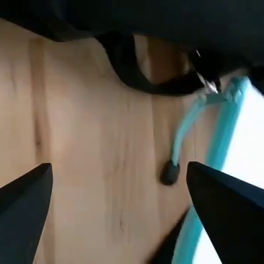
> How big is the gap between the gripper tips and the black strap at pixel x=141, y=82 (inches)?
~3.4 in.
